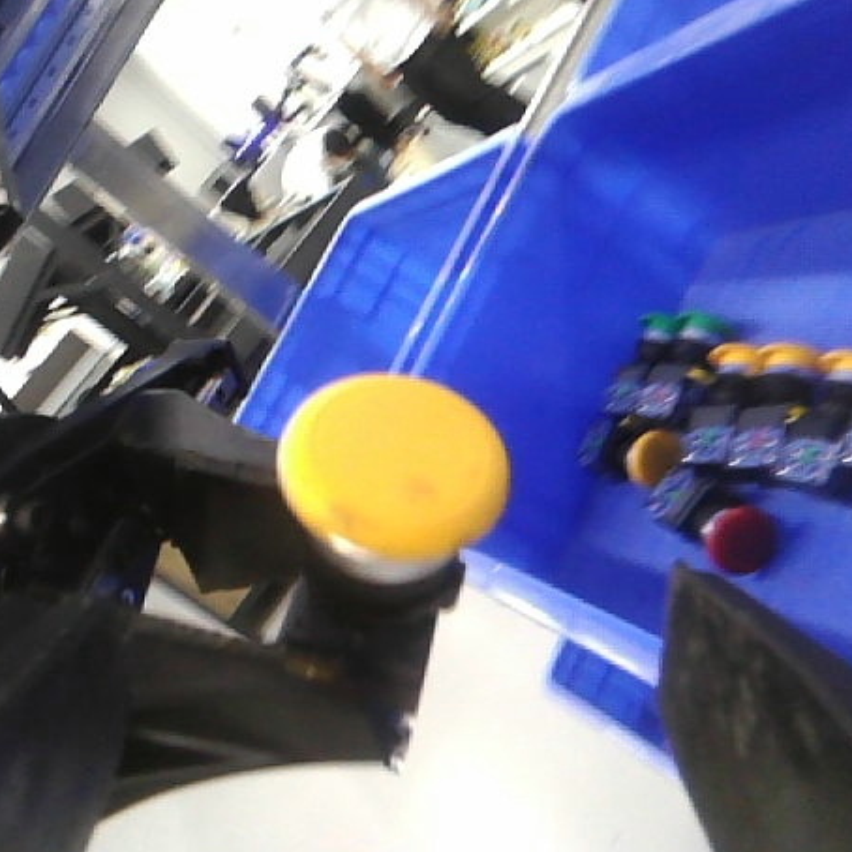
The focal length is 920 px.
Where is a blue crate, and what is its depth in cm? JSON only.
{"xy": [768, 169], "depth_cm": 57.4}
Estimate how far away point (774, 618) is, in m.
0.100
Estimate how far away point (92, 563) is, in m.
0.211
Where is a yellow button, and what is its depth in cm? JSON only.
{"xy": [393, 466], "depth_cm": 14.4}
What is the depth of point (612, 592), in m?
0.586
